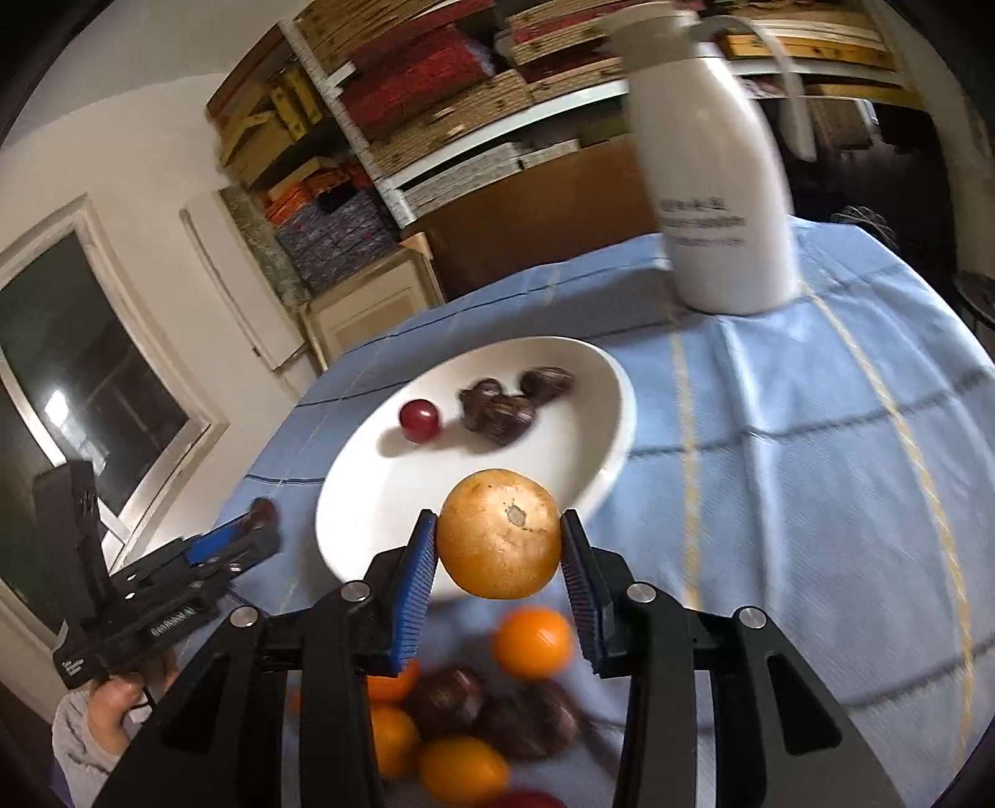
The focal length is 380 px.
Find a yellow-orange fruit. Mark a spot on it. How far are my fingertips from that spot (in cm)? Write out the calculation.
Where the fingertips would meet: at (503, 529), depth ~ 12.9 cm
Yellow-orange fruit: at (500, 541), depth ~ 10.5 cm
Ahead = object depth - fingertip depth = 10.5 - 12.9 = -2.4 cm
Right of the fingertips ~ -0.1 cm
Down from the fingertips ~ -0.3 cm
Total distance = sqrt(ahead**2 + right**2 + down**2) = sqrt((-2.4)**2 + (-0.1)**2 + (-0.3)**2) = 2.4 cm
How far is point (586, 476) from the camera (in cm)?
22.2
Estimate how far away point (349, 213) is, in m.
1.209
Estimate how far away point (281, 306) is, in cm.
136.3
